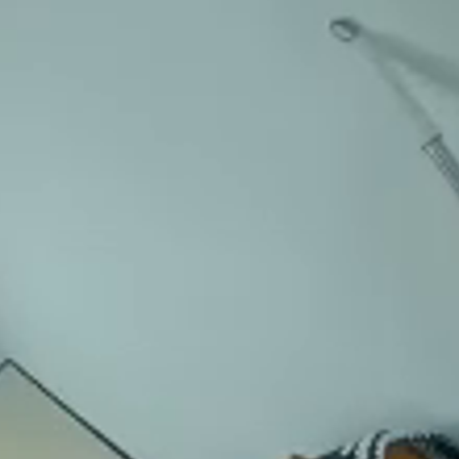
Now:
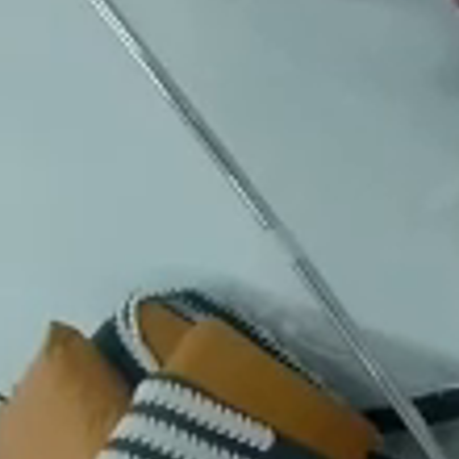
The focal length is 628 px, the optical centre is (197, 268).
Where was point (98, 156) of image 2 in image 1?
[370, 296]
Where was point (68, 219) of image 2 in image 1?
[313, 347]
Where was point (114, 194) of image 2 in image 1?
[378, 333]
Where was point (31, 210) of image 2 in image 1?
[271, 332]
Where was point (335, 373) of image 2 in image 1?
out of view
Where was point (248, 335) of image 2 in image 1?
out of view
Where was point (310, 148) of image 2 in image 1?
out of view
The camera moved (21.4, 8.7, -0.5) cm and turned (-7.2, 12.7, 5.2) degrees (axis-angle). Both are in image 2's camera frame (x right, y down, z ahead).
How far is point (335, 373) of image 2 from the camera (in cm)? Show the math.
Same point in image 1: out of view, so can't triangulate
Depth: about 123.5 cm
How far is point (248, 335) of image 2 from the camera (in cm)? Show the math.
Same point in image 1: out of view, so can't triangulate
Depth: about 114.1 cm
